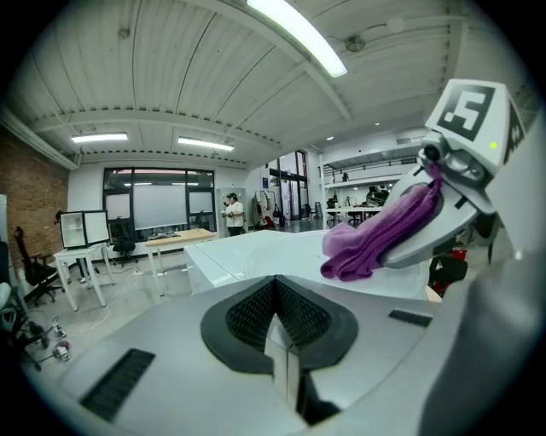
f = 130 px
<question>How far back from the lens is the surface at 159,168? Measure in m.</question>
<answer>about 3.053 m</answer>
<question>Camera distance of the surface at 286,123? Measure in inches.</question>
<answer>about 96.2 in</answer>
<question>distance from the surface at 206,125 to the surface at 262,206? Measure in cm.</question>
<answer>about 338.9 cm</answer>
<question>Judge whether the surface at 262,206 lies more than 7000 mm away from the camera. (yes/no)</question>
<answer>no</answer>
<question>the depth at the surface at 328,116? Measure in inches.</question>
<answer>about 83.3 in</answer>
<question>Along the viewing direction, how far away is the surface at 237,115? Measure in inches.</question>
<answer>about 80.6 in</answer>
